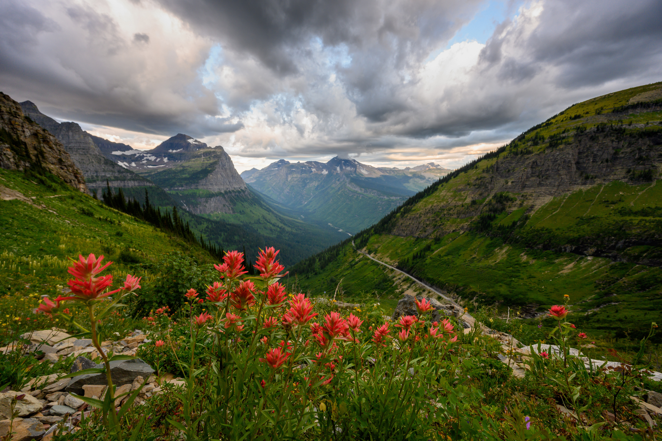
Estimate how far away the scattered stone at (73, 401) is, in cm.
432.8
